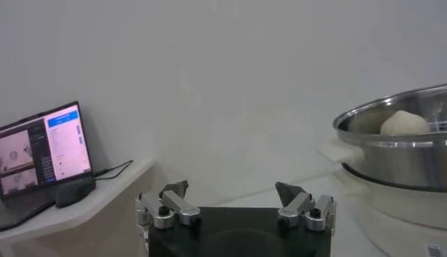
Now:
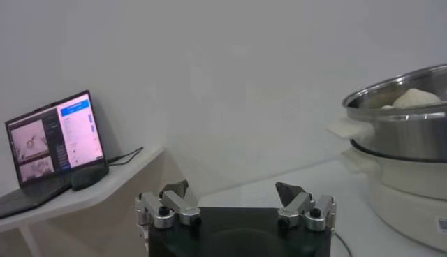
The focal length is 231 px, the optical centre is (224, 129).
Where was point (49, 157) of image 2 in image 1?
[33, 169]
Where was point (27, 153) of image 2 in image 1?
[10, 164]
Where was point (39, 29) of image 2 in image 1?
[28, 38]
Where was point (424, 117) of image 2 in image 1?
[413, 145]
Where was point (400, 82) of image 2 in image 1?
[388, 102]
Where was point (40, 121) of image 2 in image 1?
[25, 131]
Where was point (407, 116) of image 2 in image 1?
[396, 143]
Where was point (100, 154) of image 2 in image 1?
[88, 167]
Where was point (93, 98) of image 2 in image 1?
[83, 109]
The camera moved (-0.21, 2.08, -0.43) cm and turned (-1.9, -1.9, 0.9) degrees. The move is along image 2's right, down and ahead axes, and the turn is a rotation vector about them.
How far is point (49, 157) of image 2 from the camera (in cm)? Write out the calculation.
Same point in image 1: (33, 169)
Lens distortion: small
With the camera's turn undone = (33, 169) rotated by (1.9, 1.9, -0.9) degrees = (47, 163)
Parallax in y = 163 - 157 = 6 px, too small to triangulate
Depth ~ 77.5 cm
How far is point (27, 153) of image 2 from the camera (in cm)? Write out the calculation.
Same point in image 1: (10, 164)
Lens distortion: small
With the camera's turn undone = (10, 164) rotated by (1.9, 1.9, -0.9) degrees = (25, 158)
Parallax in y = 158 - 153 = 5 px, too small to triangulate
Depth ~ 79.7 cm
